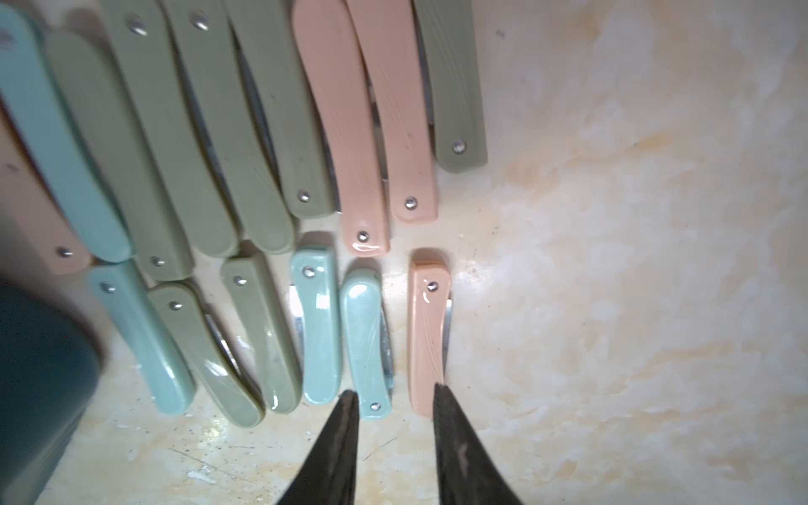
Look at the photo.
my fingertips and the mint bench knife at <364, 341>: how far apart?
=> About 6.9 cm.
